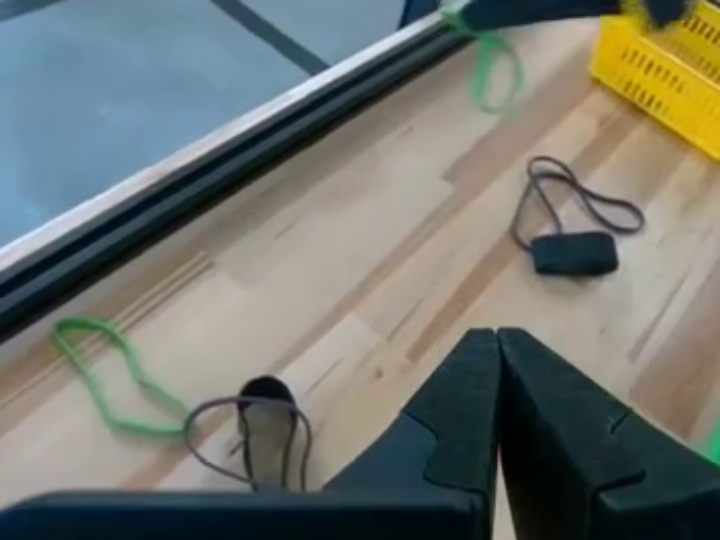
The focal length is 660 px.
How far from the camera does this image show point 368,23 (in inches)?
79.28

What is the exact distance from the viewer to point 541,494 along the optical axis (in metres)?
0.075

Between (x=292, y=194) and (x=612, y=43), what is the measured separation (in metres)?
0.280

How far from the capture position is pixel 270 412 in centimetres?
29.2

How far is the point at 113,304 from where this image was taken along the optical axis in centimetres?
32.8

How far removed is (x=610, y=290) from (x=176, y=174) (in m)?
0.255

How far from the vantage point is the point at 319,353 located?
1.083 ft

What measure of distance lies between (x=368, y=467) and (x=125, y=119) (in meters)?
1.668

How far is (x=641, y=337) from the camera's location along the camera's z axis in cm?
36.7

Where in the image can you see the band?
[494, 68]

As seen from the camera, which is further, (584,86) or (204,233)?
(584,86)

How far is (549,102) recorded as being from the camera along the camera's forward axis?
1.576ft

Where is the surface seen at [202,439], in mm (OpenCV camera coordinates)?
(-66, 73, 298)

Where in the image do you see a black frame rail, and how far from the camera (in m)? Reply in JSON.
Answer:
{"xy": [164, 210], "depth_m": 0.346}

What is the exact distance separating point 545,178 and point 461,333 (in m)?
0.143

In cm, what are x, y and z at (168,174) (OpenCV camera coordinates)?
(-9.8, -5.0, 35.7)

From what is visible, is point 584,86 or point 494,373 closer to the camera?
point 494,373

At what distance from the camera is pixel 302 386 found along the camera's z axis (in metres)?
0.319

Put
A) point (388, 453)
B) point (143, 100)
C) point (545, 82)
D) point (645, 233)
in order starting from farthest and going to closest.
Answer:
point (143, 100)
point (545, 82)
point (645, 233)
point (388, 453)
